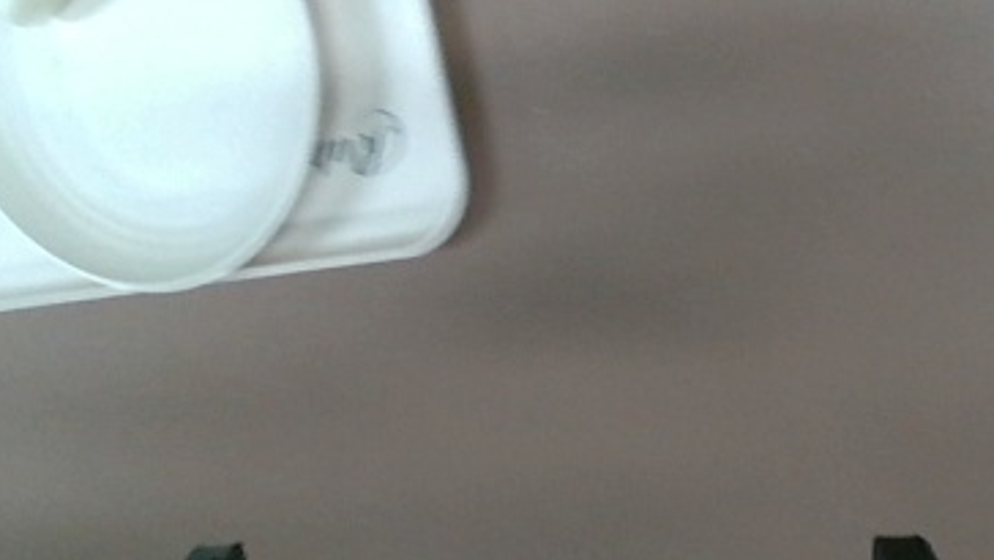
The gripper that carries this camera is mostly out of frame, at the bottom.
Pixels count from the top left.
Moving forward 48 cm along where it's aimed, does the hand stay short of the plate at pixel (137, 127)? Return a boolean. false
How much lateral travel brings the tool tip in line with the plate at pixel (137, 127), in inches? left 8.3
